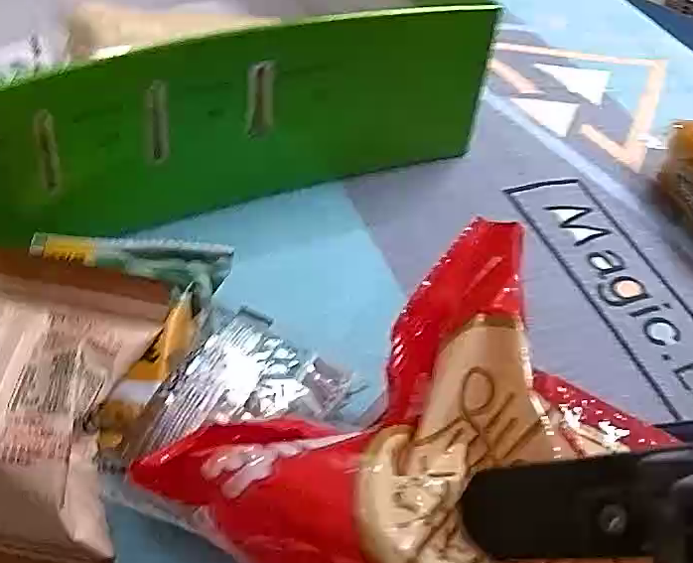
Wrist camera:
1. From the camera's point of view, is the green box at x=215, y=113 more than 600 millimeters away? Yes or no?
No.
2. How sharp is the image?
The image is somewhat blurry, with bright glare on the shiny wrappers.
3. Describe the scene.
Several snack-like packets, including a shiny red and gold one, lie on a blue and grey printed surface. A bright green box-like object stands behind them, and a black gripper part reaches in from the lower right.
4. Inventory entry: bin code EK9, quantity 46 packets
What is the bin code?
EK9
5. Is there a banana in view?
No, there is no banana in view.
